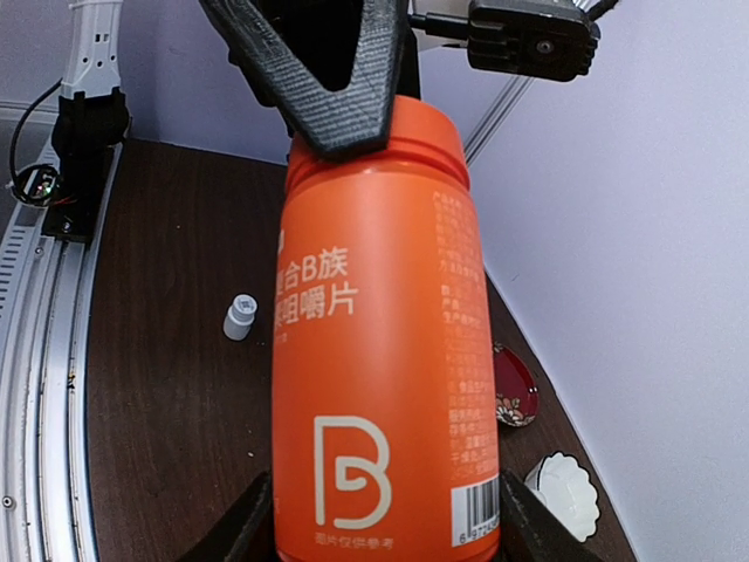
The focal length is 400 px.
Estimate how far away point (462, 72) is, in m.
0.743
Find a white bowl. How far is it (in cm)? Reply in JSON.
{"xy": [557, 480], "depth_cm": 48.0}
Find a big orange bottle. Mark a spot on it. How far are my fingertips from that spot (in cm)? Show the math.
Where the fingertips would meet: pixel (386, 490), depth ≈ 9.2 cm
Big orange bottle: pixel (386, 451), depth ≈ 6.5 cm
Ahead = object depth - fingertip depth = 6.5 - 9.2 = -2.7 cm
Right of the fingertips ≈ 0.0 cm
Down from the fingertips ≈ -2.4 cm
Straight-line distance = √(ahead² + right² + down²) = √((-2.7)² + 0.0² + (-2.4)²) = 3.6 cm
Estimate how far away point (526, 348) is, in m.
0.711
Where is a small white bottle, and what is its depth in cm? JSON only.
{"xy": [240, 316], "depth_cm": 39.3}
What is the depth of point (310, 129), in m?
0.081
